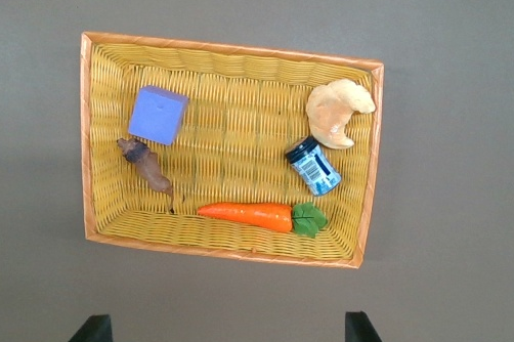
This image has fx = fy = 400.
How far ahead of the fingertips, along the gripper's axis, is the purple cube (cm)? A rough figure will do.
36

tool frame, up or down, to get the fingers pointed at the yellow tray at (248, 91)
up

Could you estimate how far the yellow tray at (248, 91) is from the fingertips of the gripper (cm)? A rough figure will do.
44

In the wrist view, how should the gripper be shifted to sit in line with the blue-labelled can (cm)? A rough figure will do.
right: 8, then up: 4

